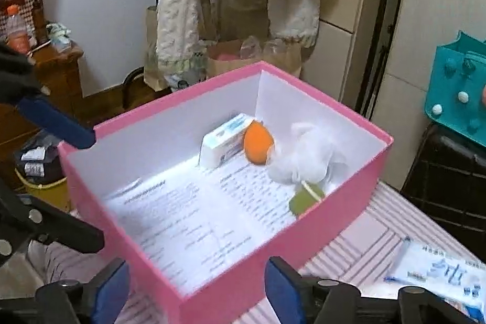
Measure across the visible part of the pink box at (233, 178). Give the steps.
True size ≈ 22.7 cm
Opposite edges: (167, 96), (303, 264)
Apparent size = √((303 - 167)² + (264 - 96)²) = 216 px
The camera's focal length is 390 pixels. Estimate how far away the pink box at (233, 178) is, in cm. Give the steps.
Depth = focal length · true size / apparent size = 390 · 22.7 / 216 = 41.0 cm
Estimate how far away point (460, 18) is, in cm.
77.5
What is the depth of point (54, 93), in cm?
111.2
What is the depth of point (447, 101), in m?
0.767
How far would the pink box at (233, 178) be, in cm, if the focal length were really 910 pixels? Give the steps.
Depth = focal length · true size / apparent size = 910 · 22.7 / 216 = 95.6 cm
